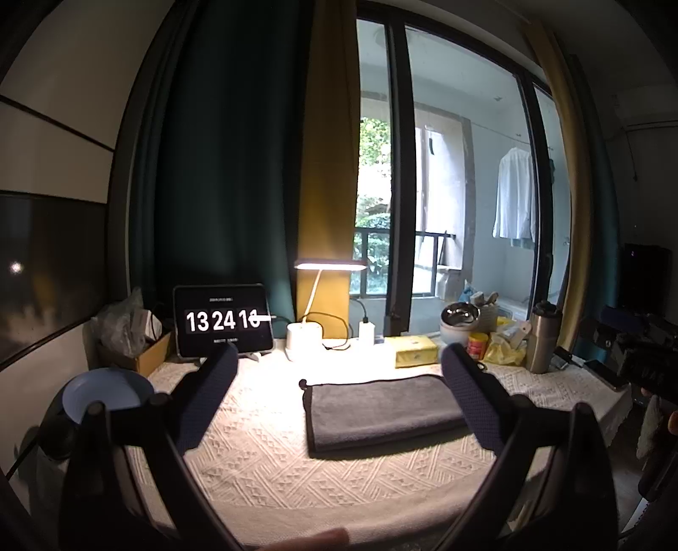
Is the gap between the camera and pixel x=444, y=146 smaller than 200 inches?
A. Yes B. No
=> A
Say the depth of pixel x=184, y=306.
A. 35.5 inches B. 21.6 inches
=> B
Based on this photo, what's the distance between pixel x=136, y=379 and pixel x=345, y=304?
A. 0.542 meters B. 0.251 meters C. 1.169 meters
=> A
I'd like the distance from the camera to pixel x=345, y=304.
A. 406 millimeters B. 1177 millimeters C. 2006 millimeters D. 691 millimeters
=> D
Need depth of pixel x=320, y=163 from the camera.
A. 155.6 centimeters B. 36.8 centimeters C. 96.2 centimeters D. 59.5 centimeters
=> D
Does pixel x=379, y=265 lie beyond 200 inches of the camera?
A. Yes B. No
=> B
